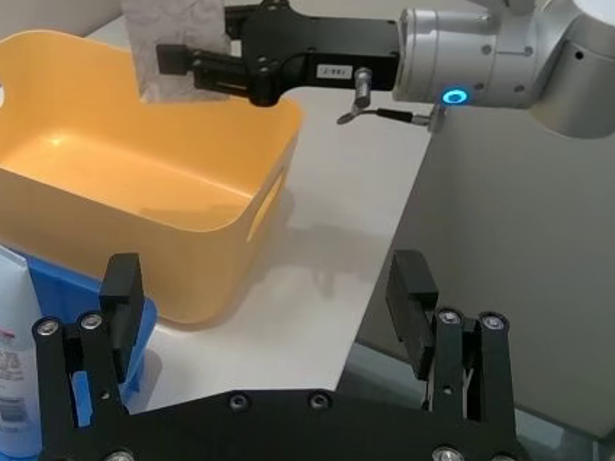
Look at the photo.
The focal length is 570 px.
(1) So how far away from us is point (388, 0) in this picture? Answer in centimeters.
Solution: I'd say 82.8 centimeters.
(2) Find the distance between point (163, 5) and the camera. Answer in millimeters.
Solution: It's about 311 millimeters away.
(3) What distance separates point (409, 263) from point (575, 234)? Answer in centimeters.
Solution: They're about 92.7 centimeters apart.
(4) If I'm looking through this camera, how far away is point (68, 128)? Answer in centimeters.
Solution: About 59.9 centimeters.
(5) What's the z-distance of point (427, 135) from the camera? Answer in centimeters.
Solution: It's roughly 77.1 centimeters from the lens.
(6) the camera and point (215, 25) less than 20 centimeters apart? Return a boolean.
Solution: false
